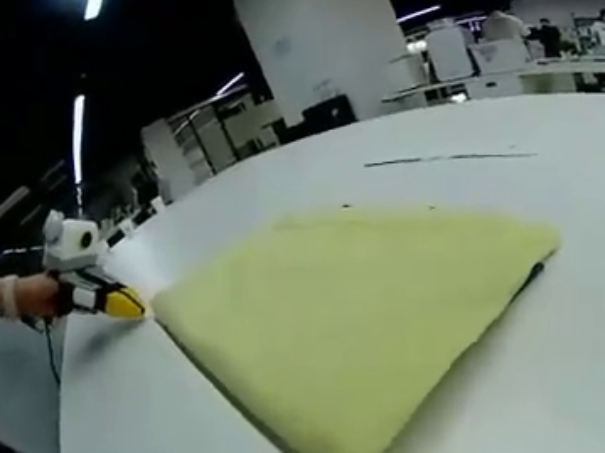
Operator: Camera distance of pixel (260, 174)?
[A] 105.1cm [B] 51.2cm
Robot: A
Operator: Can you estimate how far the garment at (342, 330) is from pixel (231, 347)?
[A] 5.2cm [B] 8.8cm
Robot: B
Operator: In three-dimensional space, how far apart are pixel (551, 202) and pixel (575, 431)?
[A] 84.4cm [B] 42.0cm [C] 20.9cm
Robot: C
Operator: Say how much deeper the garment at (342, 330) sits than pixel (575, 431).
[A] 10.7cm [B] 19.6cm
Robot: A
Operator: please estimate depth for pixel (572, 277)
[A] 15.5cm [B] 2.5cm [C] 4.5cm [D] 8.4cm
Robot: A
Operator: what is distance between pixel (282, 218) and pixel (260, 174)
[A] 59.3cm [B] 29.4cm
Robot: A
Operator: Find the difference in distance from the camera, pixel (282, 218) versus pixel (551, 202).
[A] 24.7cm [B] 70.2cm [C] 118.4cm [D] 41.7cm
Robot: A
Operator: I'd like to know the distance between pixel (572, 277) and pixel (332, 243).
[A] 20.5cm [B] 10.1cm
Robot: A
